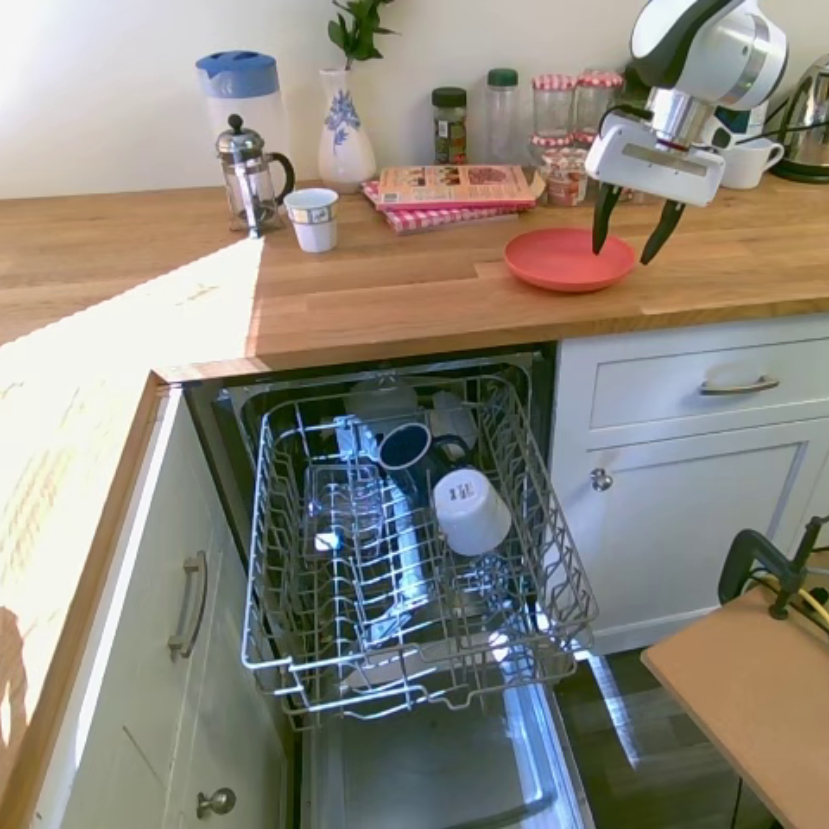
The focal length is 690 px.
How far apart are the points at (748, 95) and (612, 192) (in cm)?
20.1
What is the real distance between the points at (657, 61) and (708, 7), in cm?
7.4
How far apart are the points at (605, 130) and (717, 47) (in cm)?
17.5
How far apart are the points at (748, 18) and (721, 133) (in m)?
0.166
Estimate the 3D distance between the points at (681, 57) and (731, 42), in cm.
5.7
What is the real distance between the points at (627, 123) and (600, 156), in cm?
5.1
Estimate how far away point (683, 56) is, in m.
0.730
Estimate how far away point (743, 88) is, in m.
0.768
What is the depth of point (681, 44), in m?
0.718
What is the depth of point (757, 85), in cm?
76.6
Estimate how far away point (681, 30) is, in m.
0.707
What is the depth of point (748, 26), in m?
0.739
